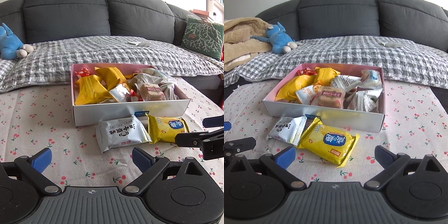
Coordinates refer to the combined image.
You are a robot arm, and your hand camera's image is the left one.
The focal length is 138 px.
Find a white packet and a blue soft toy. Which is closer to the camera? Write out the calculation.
White packet: pixel (121, 134), depth ~ 20.8 cm
Blue soft toy: pixel (7, 42), depth ~ 51.6 cm
Compare the depths: 20.8 < 51.6
Closer: white packet
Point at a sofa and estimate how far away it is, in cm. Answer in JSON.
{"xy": [64, 13], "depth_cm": 67.5}
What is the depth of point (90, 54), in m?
0.429
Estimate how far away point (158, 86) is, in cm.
25.6
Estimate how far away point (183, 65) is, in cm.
45.5
